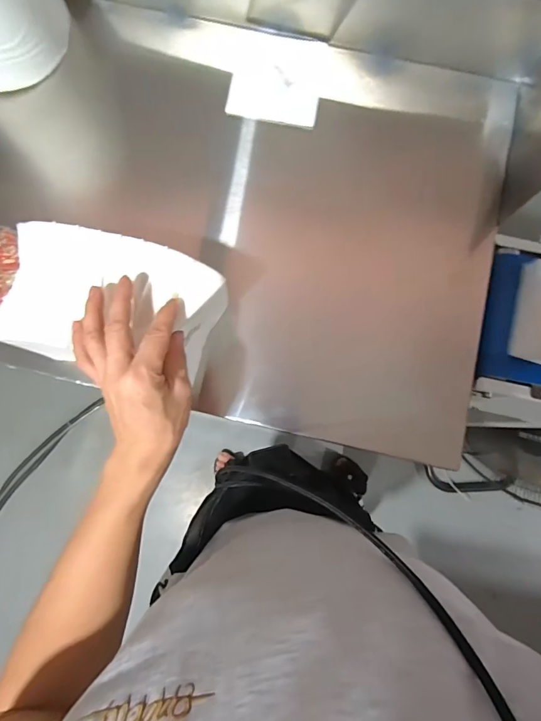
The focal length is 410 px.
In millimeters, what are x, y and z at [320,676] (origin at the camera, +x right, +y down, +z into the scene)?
(23, 147, 189)

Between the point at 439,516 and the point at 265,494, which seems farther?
the point at 439,516

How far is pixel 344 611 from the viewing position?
0.714ft

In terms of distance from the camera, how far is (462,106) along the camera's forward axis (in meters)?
0.600

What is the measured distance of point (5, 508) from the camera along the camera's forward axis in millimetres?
1347

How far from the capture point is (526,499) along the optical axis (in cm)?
114.6

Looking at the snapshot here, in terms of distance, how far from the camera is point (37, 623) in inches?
12.22

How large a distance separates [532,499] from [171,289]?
120.6cm

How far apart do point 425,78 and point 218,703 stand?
0.753 m

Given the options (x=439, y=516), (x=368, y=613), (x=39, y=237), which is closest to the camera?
(x=368, y=613)

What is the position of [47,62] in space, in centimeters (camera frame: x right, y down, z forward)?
(-27.7, -37.1, 50.8)

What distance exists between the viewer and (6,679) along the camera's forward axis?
30.0 cm

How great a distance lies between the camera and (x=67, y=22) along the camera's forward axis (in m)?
0.540

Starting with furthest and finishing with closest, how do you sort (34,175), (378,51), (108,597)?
(34,175), (378,51), (108,597)

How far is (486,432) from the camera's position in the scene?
3.864ft

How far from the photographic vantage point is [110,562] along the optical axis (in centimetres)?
32.2

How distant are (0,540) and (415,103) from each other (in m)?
1.639

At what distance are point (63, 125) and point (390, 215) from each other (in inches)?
20.38

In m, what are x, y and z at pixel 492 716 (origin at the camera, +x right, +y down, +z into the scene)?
(0.096, 0.154, 0.177)

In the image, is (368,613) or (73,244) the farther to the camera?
(73,244)

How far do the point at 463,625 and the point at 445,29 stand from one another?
0.626 metres

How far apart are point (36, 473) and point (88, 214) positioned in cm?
103.5

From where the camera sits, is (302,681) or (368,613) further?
(368,613)
